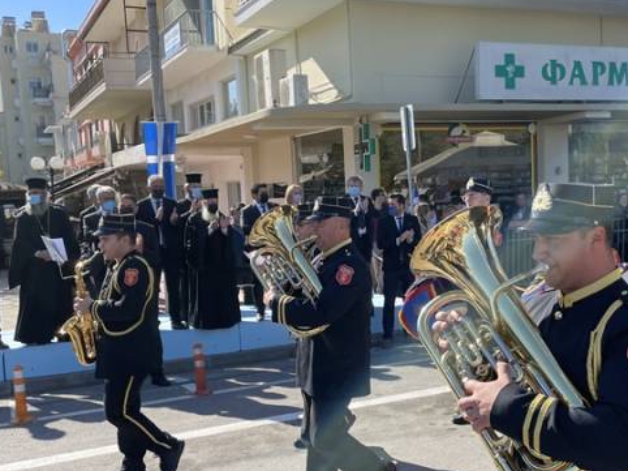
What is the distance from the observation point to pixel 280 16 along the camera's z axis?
17605 millimetres

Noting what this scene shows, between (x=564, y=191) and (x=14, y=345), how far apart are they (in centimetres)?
905

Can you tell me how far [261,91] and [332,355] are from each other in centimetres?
1662

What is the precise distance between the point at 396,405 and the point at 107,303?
3183 mm

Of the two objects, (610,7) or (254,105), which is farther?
(254,105)

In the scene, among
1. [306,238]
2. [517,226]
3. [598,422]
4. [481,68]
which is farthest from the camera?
[481,68]

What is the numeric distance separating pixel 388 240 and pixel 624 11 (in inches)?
425

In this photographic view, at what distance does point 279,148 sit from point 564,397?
18875mm

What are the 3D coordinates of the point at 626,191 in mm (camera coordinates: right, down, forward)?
(5151, -738, 12898)

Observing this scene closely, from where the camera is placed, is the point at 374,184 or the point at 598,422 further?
the point at 374,184

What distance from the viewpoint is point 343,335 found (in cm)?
490

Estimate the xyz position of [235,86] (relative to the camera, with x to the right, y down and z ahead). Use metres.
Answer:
(-2.18, -4.15, 22.93)

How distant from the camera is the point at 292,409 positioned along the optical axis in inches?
303

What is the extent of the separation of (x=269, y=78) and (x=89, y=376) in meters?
11.4

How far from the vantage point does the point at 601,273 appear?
233 cm

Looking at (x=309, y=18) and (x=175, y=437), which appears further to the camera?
(x=309, y=18)

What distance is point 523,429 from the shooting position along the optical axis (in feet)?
6.94

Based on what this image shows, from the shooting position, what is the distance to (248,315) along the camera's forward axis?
1209 cm

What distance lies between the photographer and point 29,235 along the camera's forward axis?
10.7 metres

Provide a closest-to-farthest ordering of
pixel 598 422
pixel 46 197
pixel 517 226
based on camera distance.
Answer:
1. pixel 598 422
2. pixel 517 226
3. pixel 46 197

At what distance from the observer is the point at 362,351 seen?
4.99 m

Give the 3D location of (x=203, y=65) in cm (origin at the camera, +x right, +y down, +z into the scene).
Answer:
(-326, -506, 2463)

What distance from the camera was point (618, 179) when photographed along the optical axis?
1826 cm
